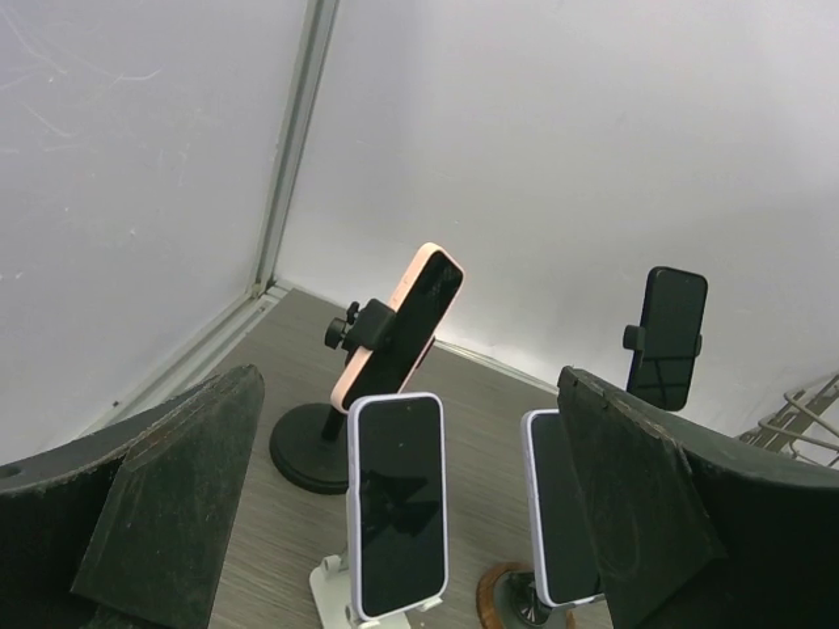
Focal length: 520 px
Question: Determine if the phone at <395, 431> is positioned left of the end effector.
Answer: Yep

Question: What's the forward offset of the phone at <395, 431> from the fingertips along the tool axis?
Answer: 87 millimetres

